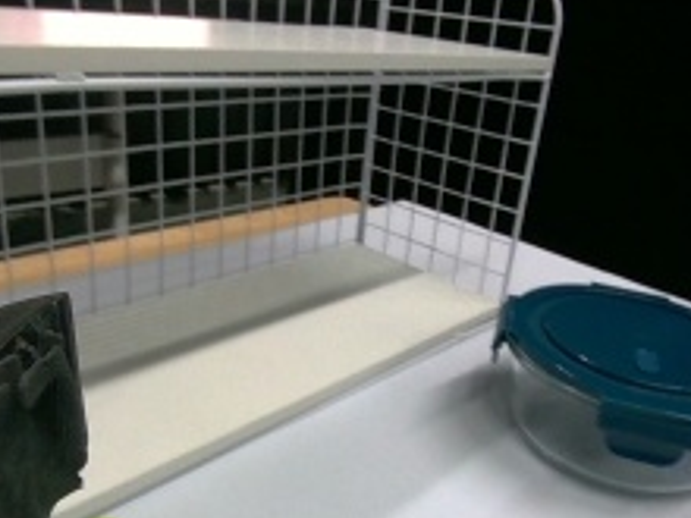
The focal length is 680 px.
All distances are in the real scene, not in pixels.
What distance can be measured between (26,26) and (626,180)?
1.18m

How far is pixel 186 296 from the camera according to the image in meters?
0.48

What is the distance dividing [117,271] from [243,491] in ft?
0.86

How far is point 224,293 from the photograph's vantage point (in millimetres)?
492

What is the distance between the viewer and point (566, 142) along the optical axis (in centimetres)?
133.8

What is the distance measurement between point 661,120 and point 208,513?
1.16 metres

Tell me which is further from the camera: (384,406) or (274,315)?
(274,315)

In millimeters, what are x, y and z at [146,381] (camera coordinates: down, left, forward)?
(69, 111, 376)

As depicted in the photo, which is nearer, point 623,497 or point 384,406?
point 623,497

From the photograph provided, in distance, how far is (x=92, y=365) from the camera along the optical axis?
38.6 centimetres

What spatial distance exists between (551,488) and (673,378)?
8.4 centimetres

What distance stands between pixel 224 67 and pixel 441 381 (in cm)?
25.0

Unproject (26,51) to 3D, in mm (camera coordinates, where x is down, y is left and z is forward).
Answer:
(-66, 102, 221)

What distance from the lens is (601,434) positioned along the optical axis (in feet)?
1.10

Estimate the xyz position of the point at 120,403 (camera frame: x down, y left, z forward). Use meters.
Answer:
(0.077, 0.119, 0.355)

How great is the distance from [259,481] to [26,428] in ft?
0.87

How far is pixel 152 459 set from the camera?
31.9 centimetres

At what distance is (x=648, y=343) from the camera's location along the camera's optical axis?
36.5 cm

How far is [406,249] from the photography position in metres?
0.64

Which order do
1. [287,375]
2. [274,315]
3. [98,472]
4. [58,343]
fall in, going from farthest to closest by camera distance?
[274,315] > [287,375] > [98,472] > [58,343]

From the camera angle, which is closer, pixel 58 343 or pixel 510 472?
pixel 58 343

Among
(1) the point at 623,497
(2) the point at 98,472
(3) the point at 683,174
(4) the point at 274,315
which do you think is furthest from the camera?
(3) the point at 683,174

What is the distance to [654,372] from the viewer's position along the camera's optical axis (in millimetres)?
338
